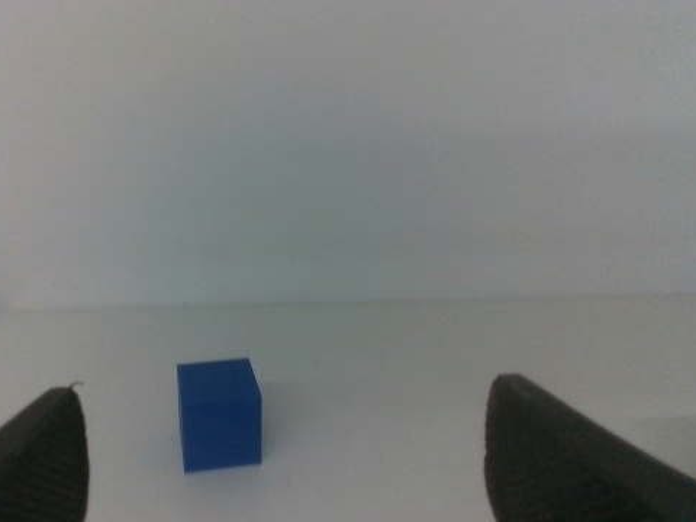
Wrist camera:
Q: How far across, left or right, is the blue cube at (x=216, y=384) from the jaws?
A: Left 3.4 centimetres
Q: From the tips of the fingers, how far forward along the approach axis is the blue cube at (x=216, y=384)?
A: 26.5 centimetres
